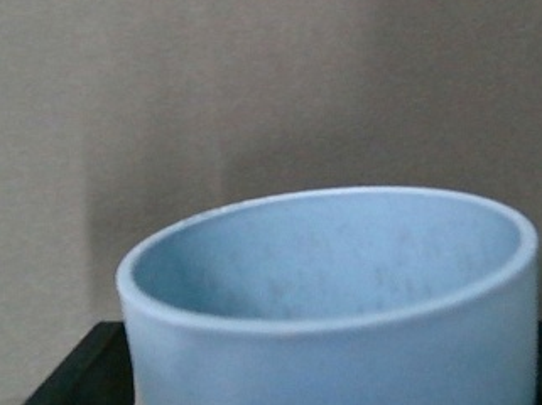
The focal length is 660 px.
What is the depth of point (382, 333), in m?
0.097
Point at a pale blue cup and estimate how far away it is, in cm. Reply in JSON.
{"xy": [333, 343], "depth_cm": 9.6}
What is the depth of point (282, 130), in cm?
16.5
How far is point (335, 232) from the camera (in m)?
0.154
